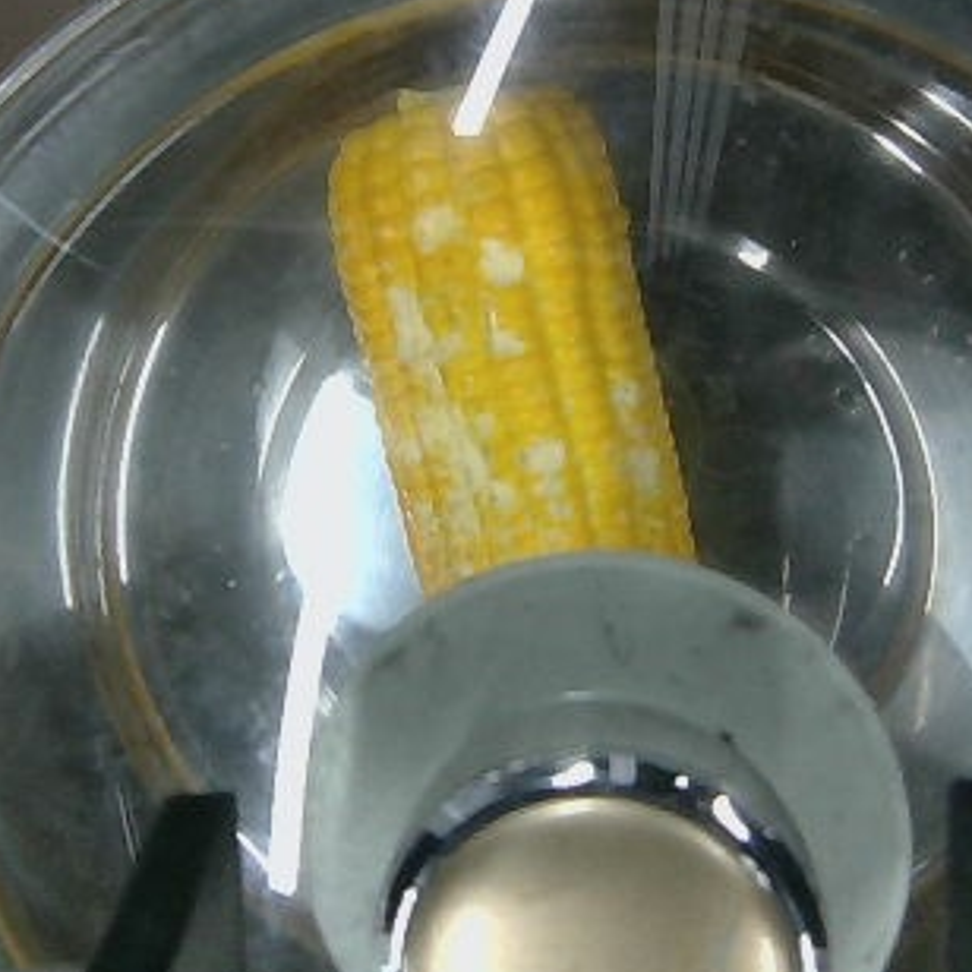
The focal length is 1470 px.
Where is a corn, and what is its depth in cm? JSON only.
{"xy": [484, 263], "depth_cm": 23.5}
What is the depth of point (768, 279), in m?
0.287
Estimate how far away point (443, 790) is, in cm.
15.3
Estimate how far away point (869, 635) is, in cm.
29.5
